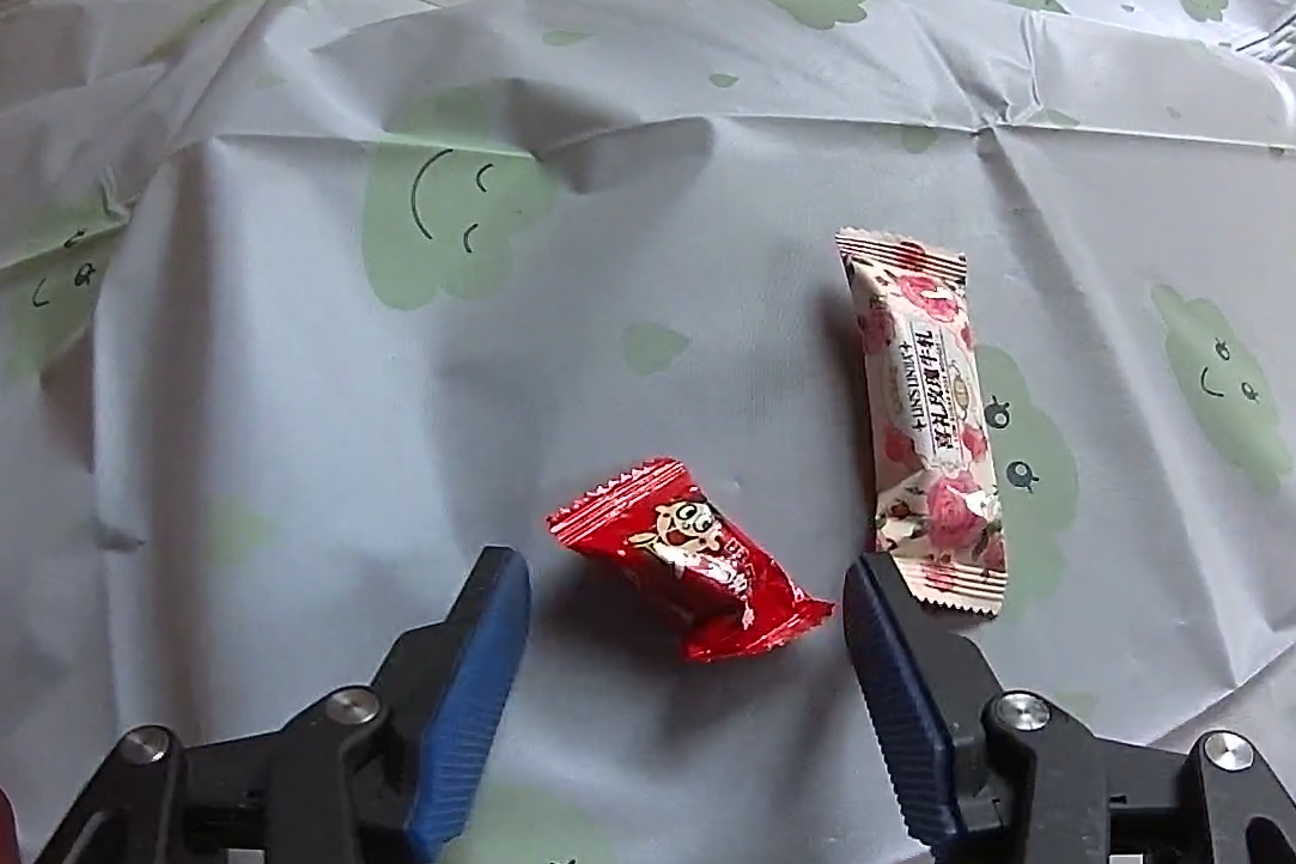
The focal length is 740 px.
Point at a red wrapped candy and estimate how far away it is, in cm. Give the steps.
Position in the image: (691, 566)
Endpoints: (600, 485), (774, 648)
Size in pixels = √((774 − 600)² + (648 − 485)²) = 238 px
Physical size ≈ 3.9 cm
Distance = focal length × physical size ÷ size in pixels = 740 × 3.9 ÷ 238 = 12.1 cm
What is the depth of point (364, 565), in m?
0.12
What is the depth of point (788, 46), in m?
0.20
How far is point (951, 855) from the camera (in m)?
0.06
